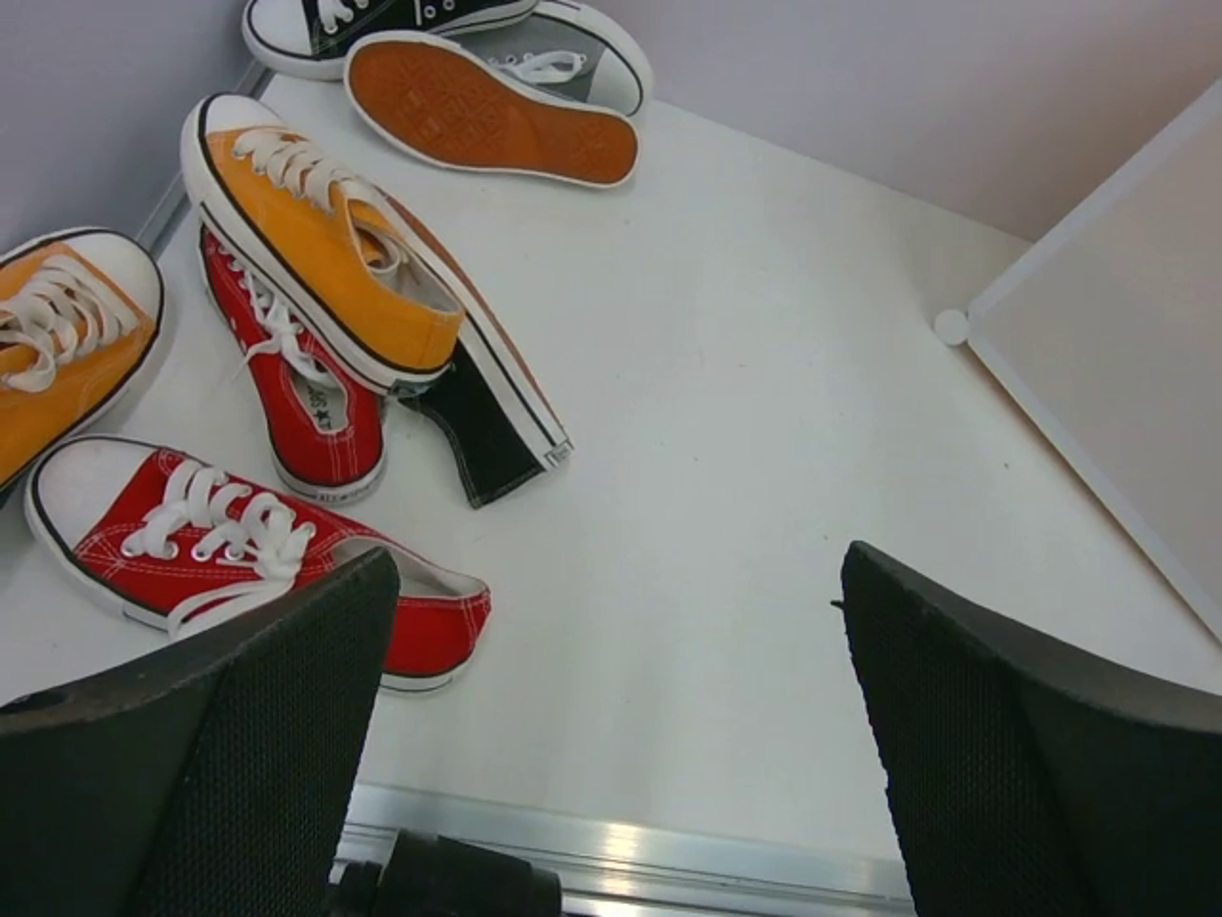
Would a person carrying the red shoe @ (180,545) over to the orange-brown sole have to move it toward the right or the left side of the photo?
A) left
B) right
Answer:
B) right
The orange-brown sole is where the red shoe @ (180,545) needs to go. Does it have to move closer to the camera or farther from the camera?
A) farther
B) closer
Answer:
A) farther
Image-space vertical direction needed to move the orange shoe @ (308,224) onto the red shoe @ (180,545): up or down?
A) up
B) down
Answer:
B) down
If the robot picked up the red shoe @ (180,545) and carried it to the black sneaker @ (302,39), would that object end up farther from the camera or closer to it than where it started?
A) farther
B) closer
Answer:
A) farther
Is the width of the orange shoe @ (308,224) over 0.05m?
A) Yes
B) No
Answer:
A) Yes
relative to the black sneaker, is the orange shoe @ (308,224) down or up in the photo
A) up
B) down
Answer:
B) down
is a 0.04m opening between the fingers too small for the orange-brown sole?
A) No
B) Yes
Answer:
B) Yes
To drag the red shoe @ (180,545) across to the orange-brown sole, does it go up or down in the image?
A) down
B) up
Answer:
B) up
